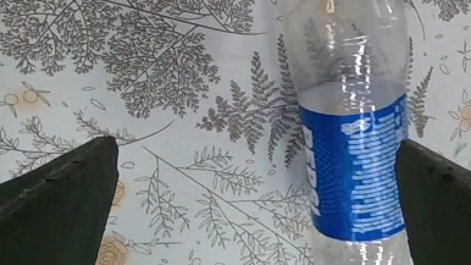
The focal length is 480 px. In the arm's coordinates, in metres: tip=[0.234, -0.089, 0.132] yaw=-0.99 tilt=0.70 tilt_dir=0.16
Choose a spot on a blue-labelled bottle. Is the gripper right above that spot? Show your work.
Blue-labelled bottle: pixel (345, 21)
Spot straight below the gripper: (183, 72)
Error right in the picture: about 0.097 m
Error up in the picture: about 0.026 m
Picture right, in the arm's axes = (cos(yaw), sin(yaw)) = (cos(-0.99), sin(-0.99)) = (0.549, -0.836)
Picture up, in the arm's axes = (-sin(yaw), cos(yaw)) = (0.836, 0.549)
Move = error right * picture right + error up * picture up = 0.097 * (0.549, -0.836) + 0.026 * (0.836, 0.549) = (0.075, -0.067) m
New position = tip + move = (0.234, -0.089) + (0.075, -0.067) = (0.309, -0.156) m
Distance to move = sqrt(0.075^2 + (-0.067)^2) = 0.101 m
Lined up (within 0.02 m)? 0.101 >= 0.02, so no
